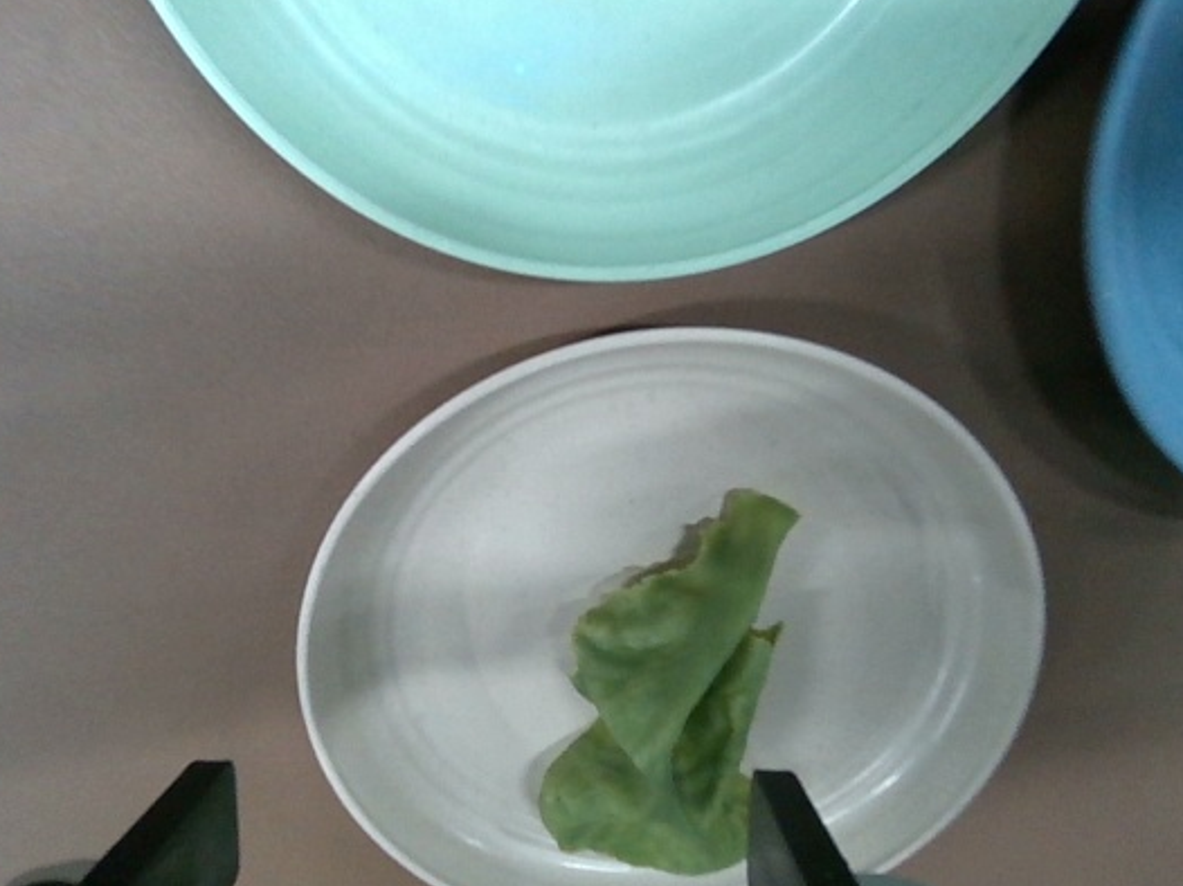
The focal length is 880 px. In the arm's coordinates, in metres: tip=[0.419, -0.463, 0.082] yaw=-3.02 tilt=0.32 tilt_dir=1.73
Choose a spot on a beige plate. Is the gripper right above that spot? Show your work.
Beige plate: at (405, 610)
Spot straight below the gripper: (506, 585)
Offset right in the image ≈ -0.028 m
Offset up in the image ≈ -0.006 m
Image right, in the arm's axes = (cos(yaw), sin(yaw)) = (cos(-3.02), sin(-3.02)) = (-0.993, -0.121)
Image up, in the arm's axes = (-sin(yaw), cos(yaw)) = (0.121, -0.993)
Move = offset right · image right + offset up · image up = -0.028 · (-0.993, -0.121) + (-0.006) · (0.121, -0.993) = (0.027, 0.009) m
Goal = tip + move = (0.419, -0.463) + (0.027, 0.009) = (0.446, -0.454) m
Distance to move = √(0.027² + 0.009²) = 0.028 m
Lined up (within 0.02 m)? 0.028 ≥ 0.02, so no
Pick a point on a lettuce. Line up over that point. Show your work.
Lettuce: at (680, 711)
Spot straight below the gripper: (506, 585)
Offset right in the image ≈ 0.043 m
Offset up in the image ≈ -0.012 m
Image right, in the arm's axes = (cos(yaw), sin(yaw)) = (cos(-3.02), sin(-3.02)) = (-0.993, -0.121)
Image up, in the arm's axes = (-sin(yaw), cos(yaw)) = (0.121, -0.993)
Move = offset right · image right + offset up · image up = 0.043 · (-0.993, -0.121) + (-0.012) · (0.121, -0.993) = (-0.044, 0.007) m
Goal = tip + move = (0.419, -0.463) + (-0.044, 0.007) = (0.375, -0.456) m
Distance to move = √((-0.044)² + 0.007²) = 0.045 m
Lined up before moving (within 0.02 m)? 0.045 ≥ 0.02, so no
